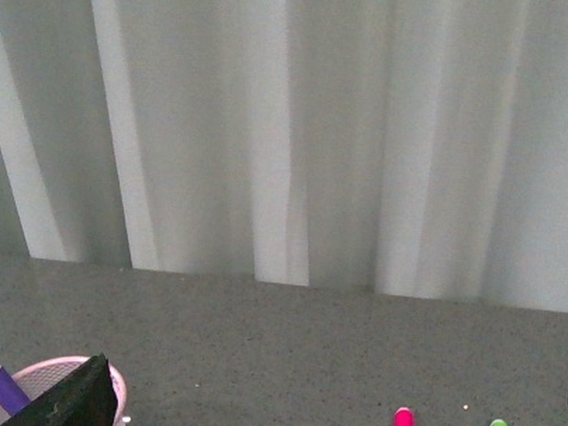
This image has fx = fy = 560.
What distance separates the spot at column 107, row 139 from the camera? (Unit: centimeters) Roughly is fine. Answer: ~68 cm
What distance separates the spot at column 363, row 321 from the camera? (Unit: centimeters) Roughly is fine. Answer: ~59 cm
What distance separates the spot at column 471, row 246 from the camera? (Unit: centimeters) Roughly is fine. Answer: ~64 cm
What distance separates the spot at column 398, row 262 from the camera? (Unit: centimeters) Roughly is fine. Answer: ~63 cm
What distance separates the spot at column 480, row 373 from the camera? (Unit: centimeters) Roughly is fine. Answer: ~51 cm
